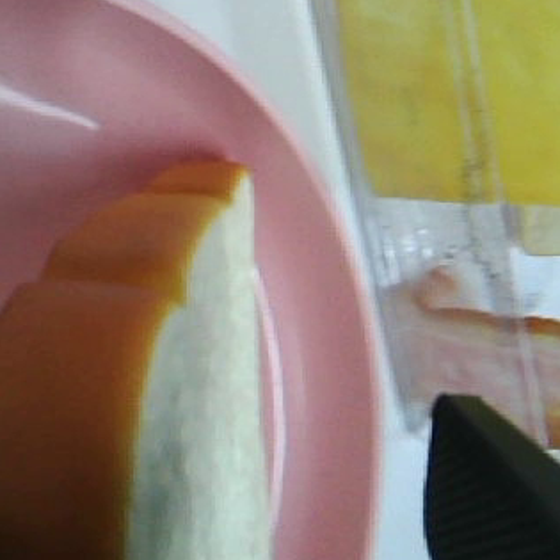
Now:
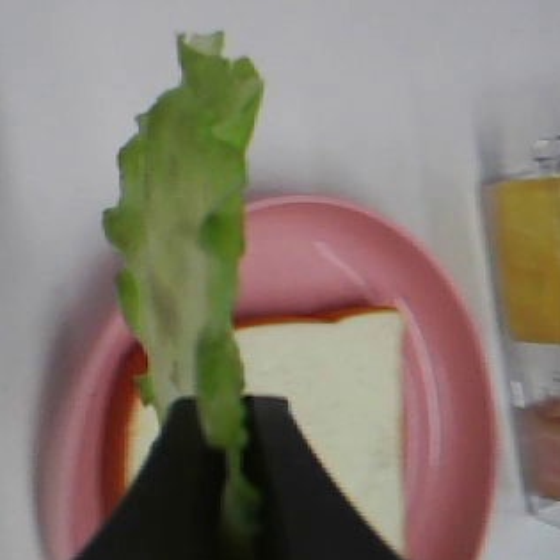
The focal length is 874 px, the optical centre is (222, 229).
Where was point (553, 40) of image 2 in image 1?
out of view
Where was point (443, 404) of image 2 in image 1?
[274, 329]
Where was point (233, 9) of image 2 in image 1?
out of view
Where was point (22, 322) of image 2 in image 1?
out of view
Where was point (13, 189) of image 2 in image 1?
out of view
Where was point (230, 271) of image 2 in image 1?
moved
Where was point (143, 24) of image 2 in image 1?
out of view
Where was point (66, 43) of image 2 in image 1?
out of view
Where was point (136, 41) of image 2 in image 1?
out of view
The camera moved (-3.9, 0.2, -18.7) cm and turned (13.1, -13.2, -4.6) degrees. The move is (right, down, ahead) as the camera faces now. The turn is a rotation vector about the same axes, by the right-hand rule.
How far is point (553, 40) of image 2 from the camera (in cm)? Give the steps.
In image 1: out of view, so can't triangulate
Estimated depth ≈ 48.9 cm
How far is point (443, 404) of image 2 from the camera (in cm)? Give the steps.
In image 1: (274, 329)
Lens distortion: small
Corrected for the turn = (274, 329) rotated by (-13.1, 13.2, 4.6) degrees = (475, 563)
Disparity in y = 563 - 404 = 159 px
Pixels from centre = 563 - 229 = 334 px
Depth = (focal length × move down - pixels from centre × move ahead) / disparity = (874 × 0.2 - 334 × (-18.7)) / 159 = (174.8 - (-6245.8)) / 159 = 6420.6 / 159 = 40.4 cm
